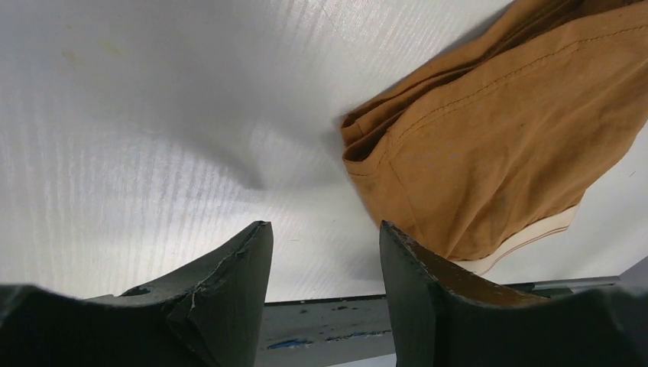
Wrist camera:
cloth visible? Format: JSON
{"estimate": true}
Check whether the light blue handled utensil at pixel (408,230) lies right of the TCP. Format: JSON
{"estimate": null}
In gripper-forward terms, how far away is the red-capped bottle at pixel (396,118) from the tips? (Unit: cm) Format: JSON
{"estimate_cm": null}
